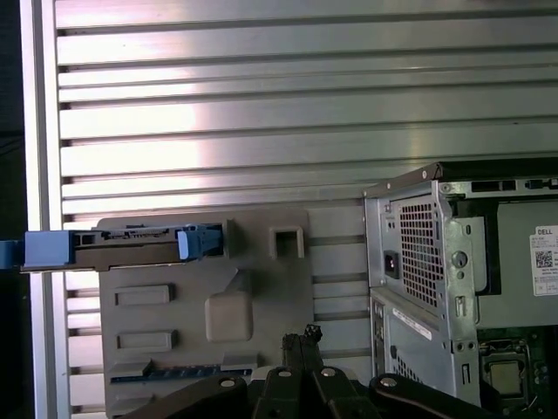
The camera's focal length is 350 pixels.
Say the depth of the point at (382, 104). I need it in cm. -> Roughly 36.9 centimeters.
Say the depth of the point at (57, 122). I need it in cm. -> Roughly 36.1 centimeters.
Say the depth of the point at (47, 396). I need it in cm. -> Roughly 35.1 centimeters.
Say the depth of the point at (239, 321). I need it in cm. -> Roughly 21.5 centimeters.
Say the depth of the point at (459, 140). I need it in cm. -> Roughly 37.0 centimeters.
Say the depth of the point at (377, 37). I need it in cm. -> Roughly 37.0 centimeters.
